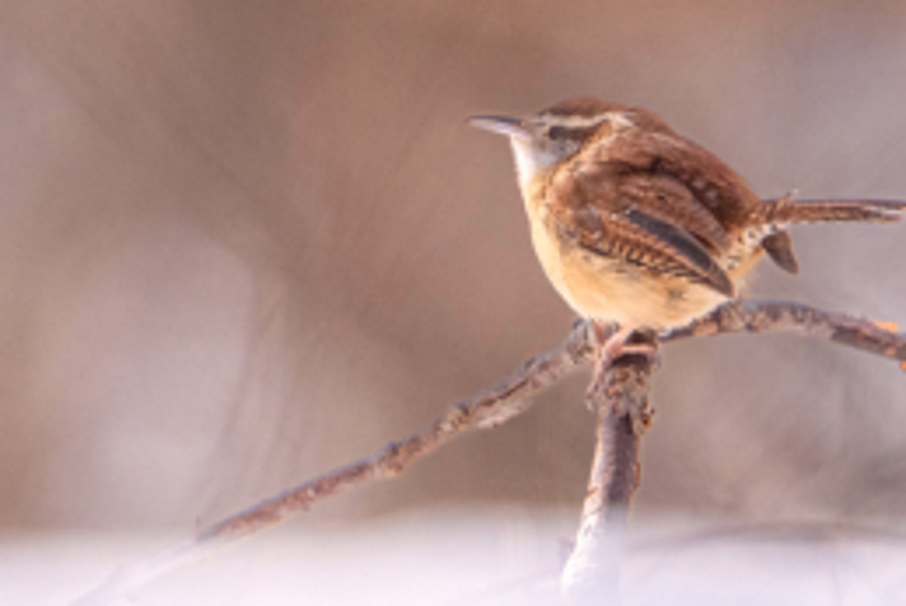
I want to know how far the bird at (x=648, y=218) is from the branch fork at (x=627, y=429). approx. 3.0 inches
What is the true length of the bird at (x=648, y=218), not its size in pixels? approx. 5.2 inches
